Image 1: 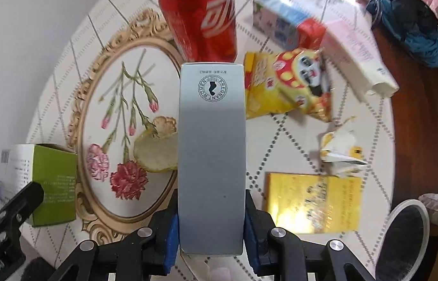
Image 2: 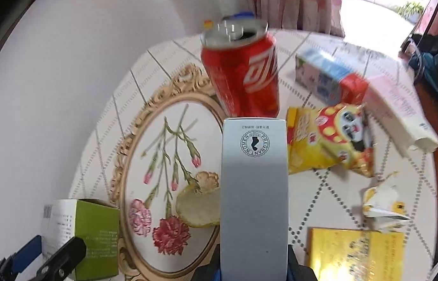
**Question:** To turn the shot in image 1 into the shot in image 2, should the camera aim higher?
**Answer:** Yes.

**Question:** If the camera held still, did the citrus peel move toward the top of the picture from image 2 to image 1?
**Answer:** Yes.

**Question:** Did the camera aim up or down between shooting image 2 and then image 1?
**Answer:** Down.

